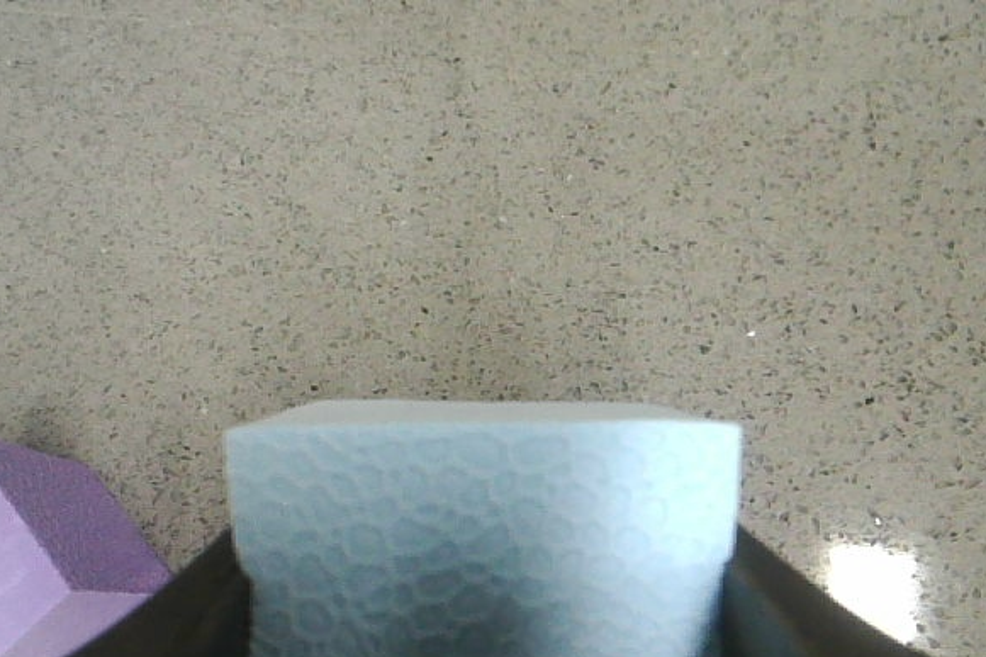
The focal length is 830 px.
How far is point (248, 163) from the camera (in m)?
0.314
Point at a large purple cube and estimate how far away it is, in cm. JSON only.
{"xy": [44, 561], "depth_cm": 21.5}
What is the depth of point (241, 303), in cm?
29.7
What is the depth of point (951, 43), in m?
0.285
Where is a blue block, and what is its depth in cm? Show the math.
Position in the image: (486, 578)
Opposite edges: (253, 608), (717, 608)
Apparent span = 717 − 253 = 464 px
Physical span ≈ 5.3 cm
Depth = focal length × physical span ÷ apparent span = 830 × 5.3 ÷ 464 = 9.5 cm
